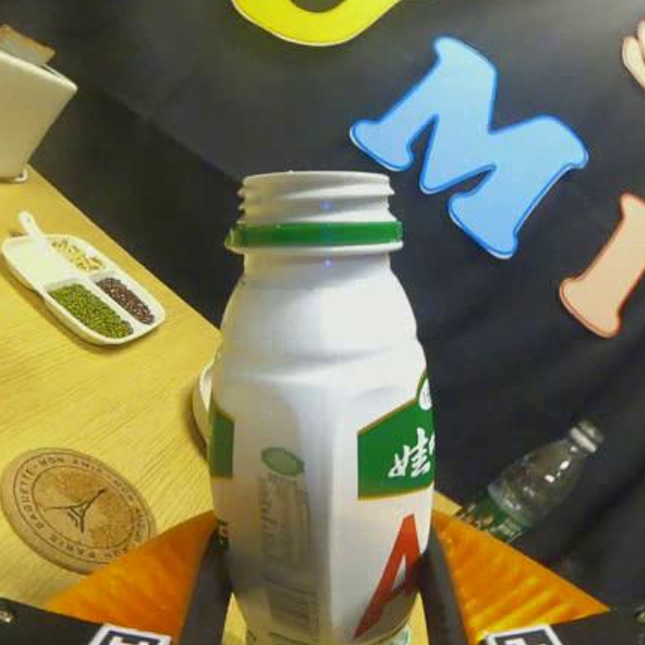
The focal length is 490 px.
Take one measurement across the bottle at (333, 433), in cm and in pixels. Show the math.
True size: about 4.8 cm
Endpoints: (210, 433), (433, 433)
Apparent size = 433 - 210 = 223 px
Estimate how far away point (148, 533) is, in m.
0.26
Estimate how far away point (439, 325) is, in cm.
83.7
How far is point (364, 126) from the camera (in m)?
0.77
